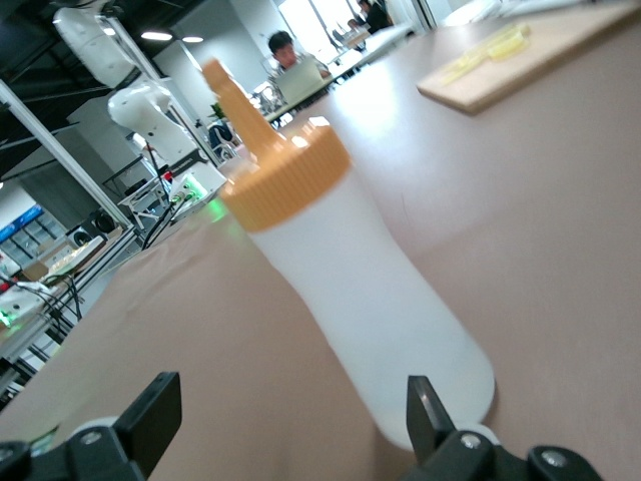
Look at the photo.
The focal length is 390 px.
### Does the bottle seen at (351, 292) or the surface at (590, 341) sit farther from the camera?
the surface at (590, 341)

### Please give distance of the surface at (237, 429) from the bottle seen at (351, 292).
0.189 m

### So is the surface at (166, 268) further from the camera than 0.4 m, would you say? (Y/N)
Y

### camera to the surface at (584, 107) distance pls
0.379 m

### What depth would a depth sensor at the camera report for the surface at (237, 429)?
0.280 m

